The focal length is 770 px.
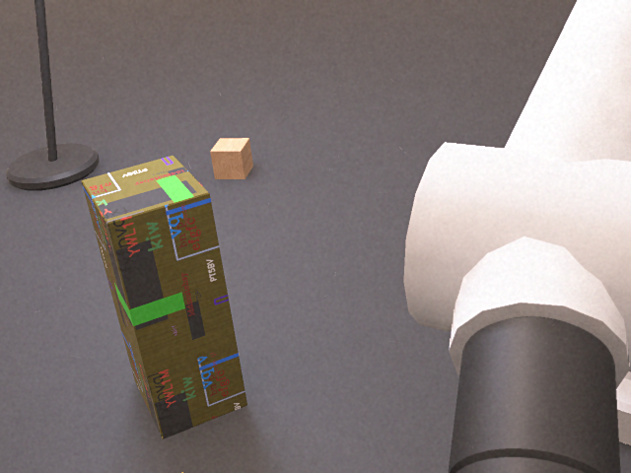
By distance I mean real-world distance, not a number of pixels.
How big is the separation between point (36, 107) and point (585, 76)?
3.592ft

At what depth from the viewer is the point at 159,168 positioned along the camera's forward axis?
548 mm

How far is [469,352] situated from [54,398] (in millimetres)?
412

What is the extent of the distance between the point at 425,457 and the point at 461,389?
0.23 meters

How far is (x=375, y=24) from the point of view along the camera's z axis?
1.54 m

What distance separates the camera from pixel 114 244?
49.0 centimetres

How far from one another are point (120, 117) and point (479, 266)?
0.95 m

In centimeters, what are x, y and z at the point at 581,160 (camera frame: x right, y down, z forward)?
(12.6, -3.6, 37.0)

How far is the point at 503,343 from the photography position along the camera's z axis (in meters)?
0.32

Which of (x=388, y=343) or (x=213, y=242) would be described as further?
(x=388, y=343)

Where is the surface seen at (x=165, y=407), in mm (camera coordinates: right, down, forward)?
(-110, 125, 562)

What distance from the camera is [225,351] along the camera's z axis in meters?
0.57

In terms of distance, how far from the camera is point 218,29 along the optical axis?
1.63 metres

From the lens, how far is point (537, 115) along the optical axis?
1.296 ft

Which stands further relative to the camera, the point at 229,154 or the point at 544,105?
the point at 229,154

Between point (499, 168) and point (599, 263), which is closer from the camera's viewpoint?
point (599, 263)

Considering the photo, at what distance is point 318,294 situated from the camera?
72.4 cm
